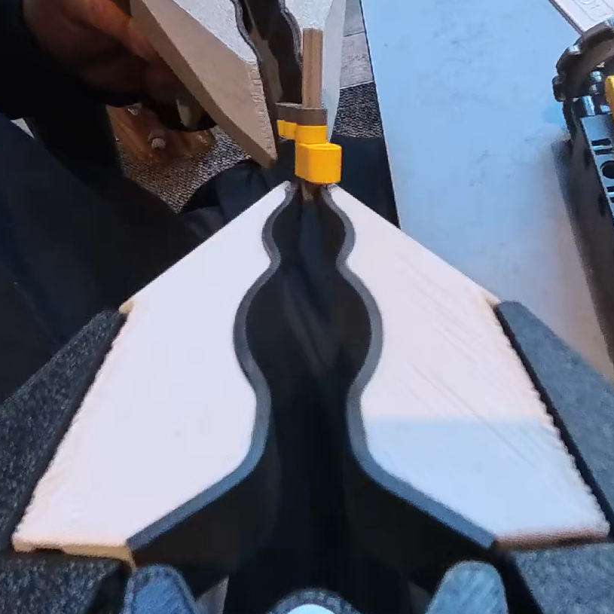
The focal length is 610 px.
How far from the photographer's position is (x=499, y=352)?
0.088 meters

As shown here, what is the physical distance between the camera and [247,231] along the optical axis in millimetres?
115

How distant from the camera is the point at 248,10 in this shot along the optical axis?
191mm

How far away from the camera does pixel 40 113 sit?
0.969 ft

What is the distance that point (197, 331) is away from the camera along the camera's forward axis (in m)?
0.092

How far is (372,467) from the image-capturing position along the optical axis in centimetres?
7.3

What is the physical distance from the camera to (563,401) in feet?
0.265

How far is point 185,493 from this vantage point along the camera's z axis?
0.231 ft

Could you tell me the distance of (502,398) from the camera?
81mm
